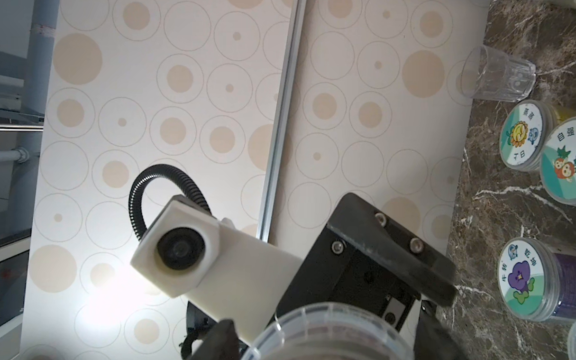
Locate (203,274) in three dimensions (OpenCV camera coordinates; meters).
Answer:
(-0.041, 0.044, 0.173)

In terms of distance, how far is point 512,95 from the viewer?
47.8 cm

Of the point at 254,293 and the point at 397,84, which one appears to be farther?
the point at 397,84

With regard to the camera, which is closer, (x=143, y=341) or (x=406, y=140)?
(x=406, y=140)

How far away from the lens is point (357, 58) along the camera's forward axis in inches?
28.21

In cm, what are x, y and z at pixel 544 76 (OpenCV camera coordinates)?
(39.9, -14.9, 43.6)

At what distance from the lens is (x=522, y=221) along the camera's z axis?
0.456 metres

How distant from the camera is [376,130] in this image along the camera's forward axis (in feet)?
2.415

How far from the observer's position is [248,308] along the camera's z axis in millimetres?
177

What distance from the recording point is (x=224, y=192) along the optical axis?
774 mm

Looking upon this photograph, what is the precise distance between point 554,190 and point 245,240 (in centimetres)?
32.3

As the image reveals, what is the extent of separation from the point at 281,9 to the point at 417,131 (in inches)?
16.47

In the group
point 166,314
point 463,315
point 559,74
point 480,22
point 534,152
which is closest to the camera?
point 534,152

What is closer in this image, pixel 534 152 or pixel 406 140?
pixel 534 152

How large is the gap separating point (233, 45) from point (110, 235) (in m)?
0.494

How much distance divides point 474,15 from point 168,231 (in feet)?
2.702

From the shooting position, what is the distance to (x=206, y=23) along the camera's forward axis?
2.375 ft

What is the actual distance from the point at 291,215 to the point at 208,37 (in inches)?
16.87

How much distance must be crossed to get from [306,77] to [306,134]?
0.410ft

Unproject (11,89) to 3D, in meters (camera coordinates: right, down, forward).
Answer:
(-1.802, -0.571, 2.303)

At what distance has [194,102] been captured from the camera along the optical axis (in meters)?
0.749

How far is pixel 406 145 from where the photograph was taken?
2.416 feet

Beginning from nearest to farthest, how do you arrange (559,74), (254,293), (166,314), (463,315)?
(254,293)
(559,74)
(463,315)
(166,314)
